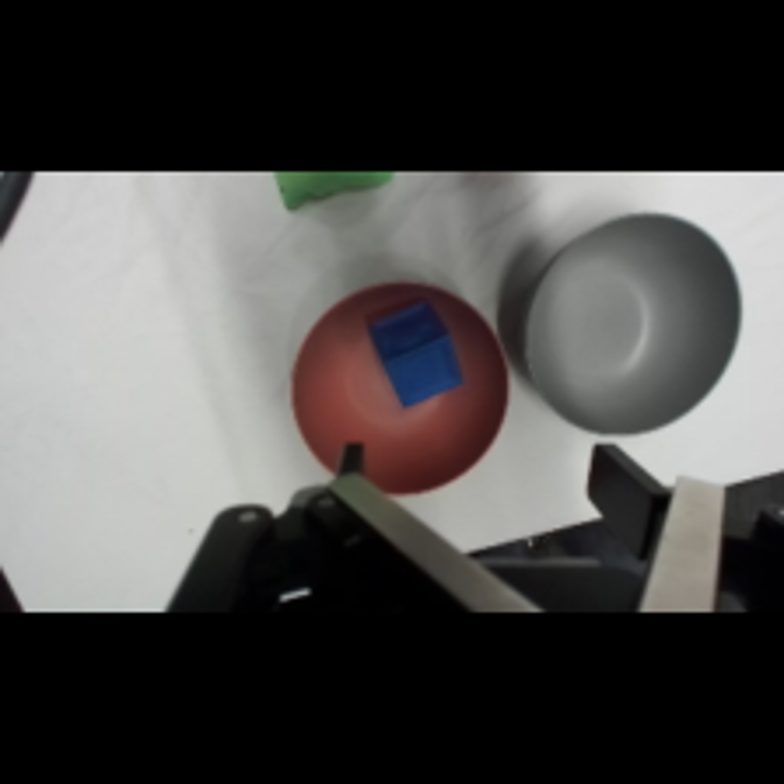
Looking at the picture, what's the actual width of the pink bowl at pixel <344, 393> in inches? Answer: 6.8
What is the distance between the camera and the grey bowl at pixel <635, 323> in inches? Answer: 15.3
